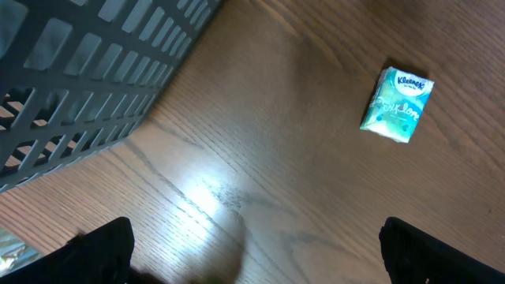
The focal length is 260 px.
* **width (the teal tissue pack):** 53 millimetres
* **the teal tissue pack z distance from camera:** 281 millimetres
